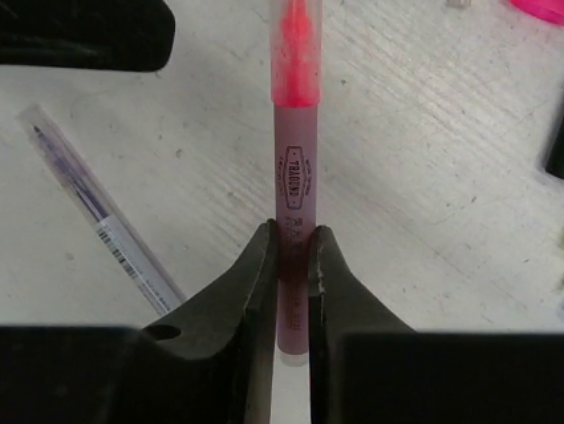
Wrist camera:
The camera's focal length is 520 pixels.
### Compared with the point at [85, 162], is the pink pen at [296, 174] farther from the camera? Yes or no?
no

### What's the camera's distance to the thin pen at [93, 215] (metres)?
about 0.222 m

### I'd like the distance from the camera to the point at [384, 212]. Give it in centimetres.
about 21.1 cm

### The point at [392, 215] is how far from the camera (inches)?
about 8.3 in

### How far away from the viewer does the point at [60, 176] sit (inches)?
about 8.6 in

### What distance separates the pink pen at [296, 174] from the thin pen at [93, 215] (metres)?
about 0.123 m

